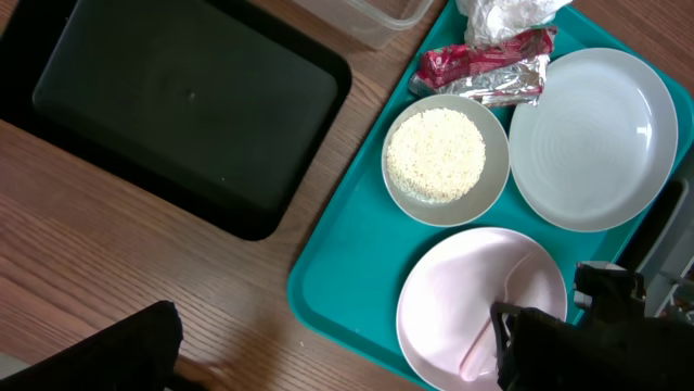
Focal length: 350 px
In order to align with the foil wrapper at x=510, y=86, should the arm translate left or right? Right.
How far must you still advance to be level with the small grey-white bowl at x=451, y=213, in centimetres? Around 24.1 centimetres.
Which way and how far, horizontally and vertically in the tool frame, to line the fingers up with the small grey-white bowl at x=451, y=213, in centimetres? Right by 10.5 centimetres, down by 9.9 centimetres.
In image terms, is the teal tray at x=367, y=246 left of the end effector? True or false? False.
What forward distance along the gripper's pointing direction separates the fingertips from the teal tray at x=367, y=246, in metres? Around 0.239 metres.
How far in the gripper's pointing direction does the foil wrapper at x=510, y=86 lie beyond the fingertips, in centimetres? Around 26.4 centimetres.
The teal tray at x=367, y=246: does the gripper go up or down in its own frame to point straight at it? Down.
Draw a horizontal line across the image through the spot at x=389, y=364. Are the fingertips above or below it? Above.
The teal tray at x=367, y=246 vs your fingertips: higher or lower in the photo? Higher.
